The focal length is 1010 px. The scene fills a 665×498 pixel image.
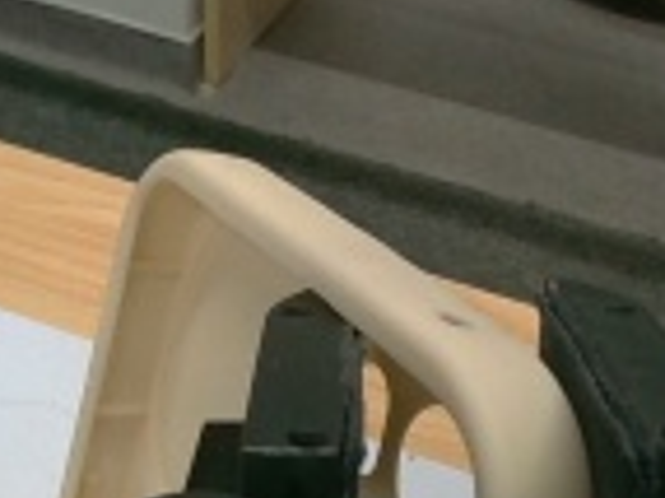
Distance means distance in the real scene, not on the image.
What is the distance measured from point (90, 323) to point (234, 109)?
1220mm

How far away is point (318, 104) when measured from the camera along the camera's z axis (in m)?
1.560

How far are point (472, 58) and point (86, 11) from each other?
621 millimetres

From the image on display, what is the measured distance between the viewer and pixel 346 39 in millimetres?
1706

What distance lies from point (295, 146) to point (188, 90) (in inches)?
8.19

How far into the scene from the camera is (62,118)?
1.483 meters

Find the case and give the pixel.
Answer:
(523,435)

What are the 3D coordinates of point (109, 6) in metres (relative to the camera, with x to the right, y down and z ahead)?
(-0.328, -0.356, 1.522)

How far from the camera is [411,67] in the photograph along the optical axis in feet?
5.456

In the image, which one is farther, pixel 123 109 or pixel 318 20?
pixel 318 20

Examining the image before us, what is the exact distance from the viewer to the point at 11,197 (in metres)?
0.388

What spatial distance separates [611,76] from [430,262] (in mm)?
592

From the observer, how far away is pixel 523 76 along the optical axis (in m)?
1.667

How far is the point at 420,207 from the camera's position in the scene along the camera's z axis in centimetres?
139.5

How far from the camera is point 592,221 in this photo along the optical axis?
1399 millimetres

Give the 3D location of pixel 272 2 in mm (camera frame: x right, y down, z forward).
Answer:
(-98, -405, 1694)
